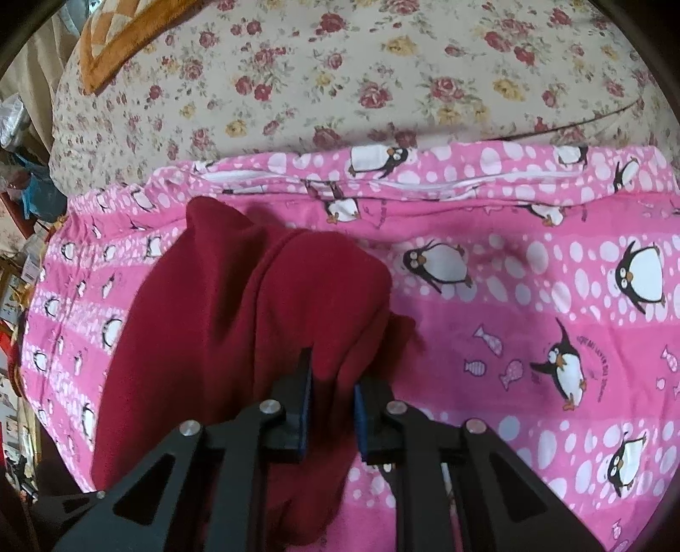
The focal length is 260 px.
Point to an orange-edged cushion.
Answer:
[115, 47]

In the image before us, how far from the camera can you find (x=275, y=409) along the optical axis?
0.075 meters

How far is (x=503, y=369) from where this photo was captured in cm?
12.3

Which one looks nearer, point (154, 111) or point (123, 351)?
point (123, 351)

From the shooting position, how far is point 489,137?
6.00 inches

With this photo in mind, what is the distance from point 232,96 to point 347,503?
0.364 m

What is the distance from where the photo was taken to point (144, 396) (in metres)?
0.124

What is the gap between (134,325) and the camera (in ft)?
0.485

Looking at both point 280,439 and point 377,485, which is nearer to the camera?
point 280,439

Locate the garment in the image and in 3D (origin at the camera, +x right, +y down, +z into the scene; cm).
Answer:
(238, 323), at (-4.7, 1.7, 13.1)

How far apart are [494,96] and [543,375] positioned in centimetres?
21.0

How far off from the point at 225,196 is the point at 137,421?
0.231 meters

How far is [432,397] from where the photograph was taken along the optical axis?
0.428 ft

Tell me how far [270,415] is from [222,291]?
0.088 metres

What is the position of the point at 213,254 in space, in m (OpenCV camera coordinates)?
(-0.073, -0.023, 0.153)

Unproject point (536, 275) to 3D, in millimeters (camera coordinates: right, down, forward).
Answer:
(150, -11, 144)

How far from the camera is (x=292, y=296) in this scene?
4.87 inches

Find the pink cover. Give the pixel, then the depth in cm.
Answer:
(531, 323), 13.1 cm

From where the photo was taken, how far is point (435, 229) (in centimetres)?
19.5

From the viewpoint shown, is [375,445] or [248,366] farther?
[248,366]
